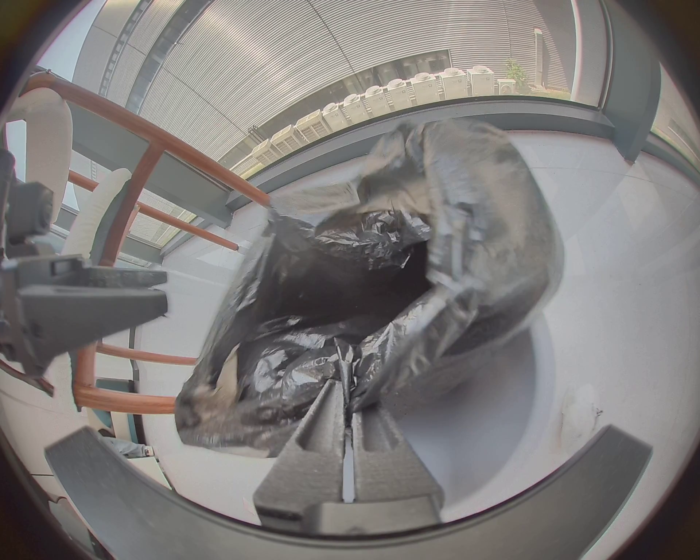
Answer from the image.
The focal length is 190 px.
> What is the Euclidean distance between the spot at pixel column 280, row 223 and the spot at pixel column 192, row 257 (millimeters)?
1119
> What depth would a depth sensor at the camera report for the spot at pixel column 192, row 257 (millimeters)?
890
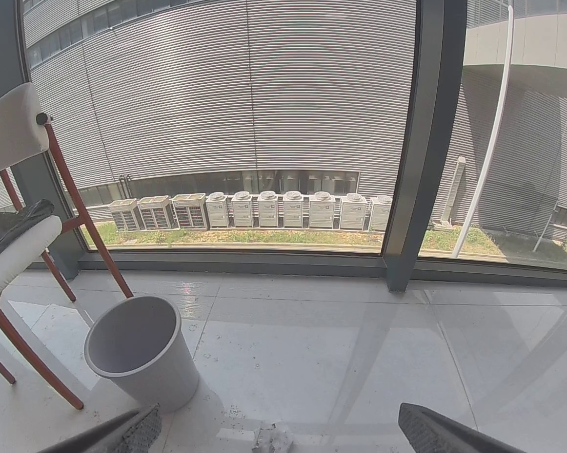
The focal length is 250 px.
> What is the Euclidean distance between the spot at pixel column 304, row 394 and the spot at pixel column 327, row 337 (millimeters)?
203
> What depth would a depth sensor at the camera report for the spot at pixel column 213, row 217 (millimeters)?
999
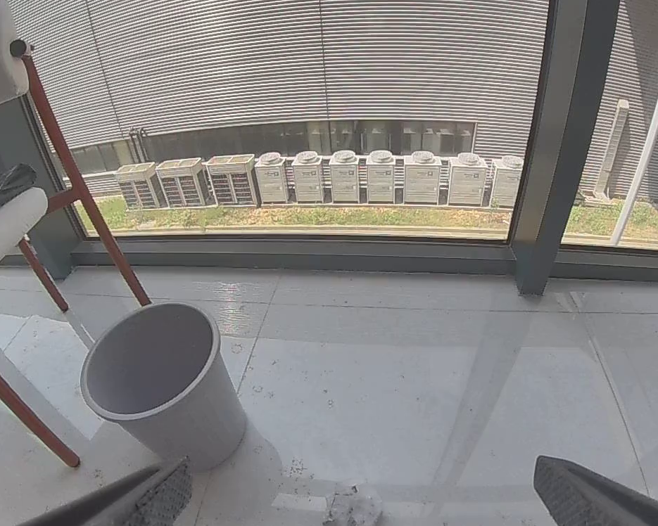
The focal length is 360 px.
> What is the Euclidean distance between the spot at pixel column 79, row 446 and the spot at pixel column 542, row 10 (millimeters)?
1350
> What depth would a depth sensor at the camera report for the spot at pixel column 79, row 446 (millimeters)?
641
